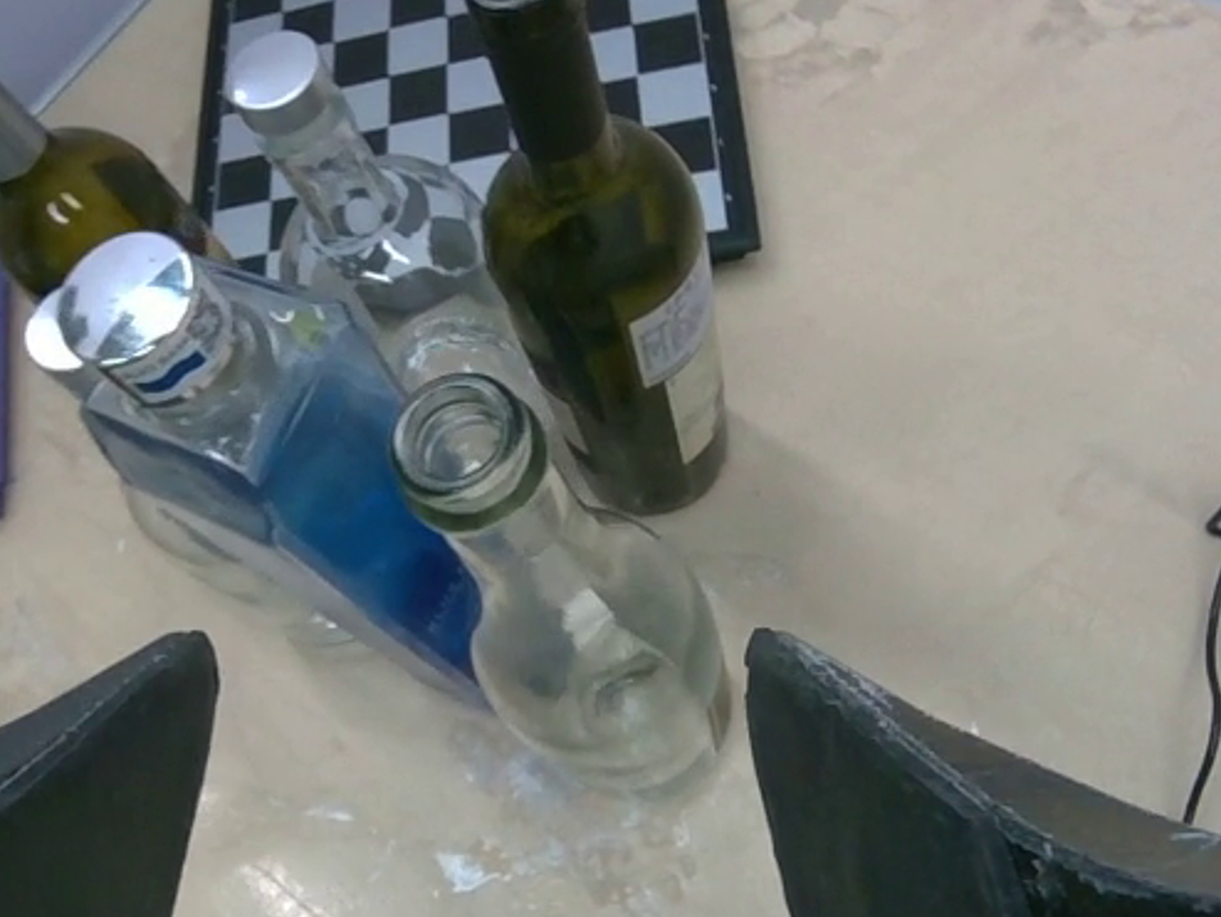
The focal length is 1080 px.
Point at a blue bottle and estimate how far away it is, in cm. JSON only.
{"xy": [243, 411], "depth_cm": 25.2}
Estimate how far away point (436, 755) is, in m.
0.502
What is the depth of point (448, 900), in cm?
47.8
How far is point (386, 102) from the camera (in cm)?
62.0
